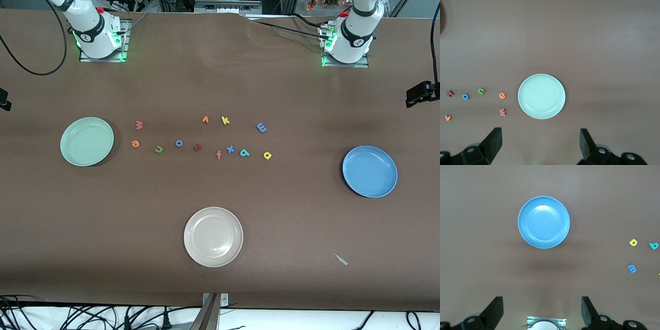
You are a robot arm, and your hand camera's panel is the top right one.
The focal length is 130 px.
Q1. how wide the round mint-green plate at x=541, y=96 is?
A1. 200mm

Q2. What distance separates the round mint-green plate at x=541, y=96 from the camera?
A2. 577mm

